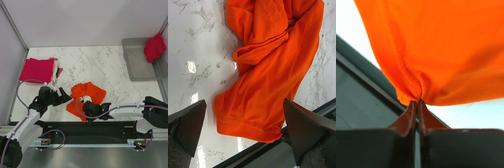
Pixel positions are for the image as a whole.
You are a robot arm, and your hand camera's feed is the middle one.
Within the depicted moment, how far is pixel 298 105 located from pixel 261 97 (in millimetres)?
115

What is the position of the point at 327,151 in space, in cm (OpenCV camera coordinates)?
(3.8, 3.4, 7.1)

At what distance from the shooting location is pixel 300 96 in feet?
1.225

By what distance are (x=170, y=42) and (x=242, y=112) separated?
13.7cm

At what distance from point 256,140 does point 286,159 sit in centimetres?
18.7

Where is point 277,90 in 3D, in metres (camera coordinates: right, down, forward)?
(0.043, 0.011, 0.240)

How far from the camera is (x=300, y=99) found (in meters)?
0.376

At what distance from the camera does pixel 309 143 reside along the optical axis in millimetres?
89

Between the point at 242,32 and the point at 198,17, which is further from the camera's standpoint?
the point at 242,32

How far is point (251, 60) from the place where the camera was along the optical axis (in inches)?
7.88

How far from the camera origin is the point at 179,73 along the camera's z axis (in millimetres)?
162

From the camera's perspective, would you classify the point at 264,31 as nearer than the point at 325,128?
No

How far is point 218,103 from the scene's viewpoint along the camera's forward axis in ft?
0.628

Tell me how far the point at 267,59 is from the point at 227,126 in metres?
0.118

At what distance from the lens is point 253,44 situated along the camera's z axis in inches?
7.34

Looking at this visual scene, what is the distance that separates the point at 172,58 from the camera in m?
0.154

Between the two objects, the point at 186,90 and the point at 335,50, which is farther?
the point at 335,50
